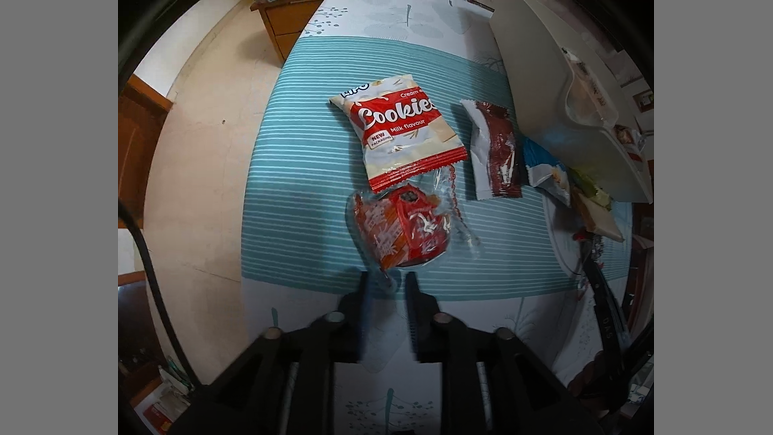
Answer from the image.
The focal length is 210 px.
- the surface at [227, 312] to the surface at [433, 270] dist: 94.7 cm.
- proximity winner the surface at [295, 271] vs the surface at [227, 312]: The surface at [295, 271].
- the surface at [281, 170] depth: 11.0 cm.
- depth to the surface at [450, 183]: 10.5 cm.
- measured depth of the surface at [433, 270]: 11.6 cm.
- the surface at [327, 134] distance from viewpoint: 11.5 cm.
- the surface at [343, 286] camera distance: 11.2 cm.
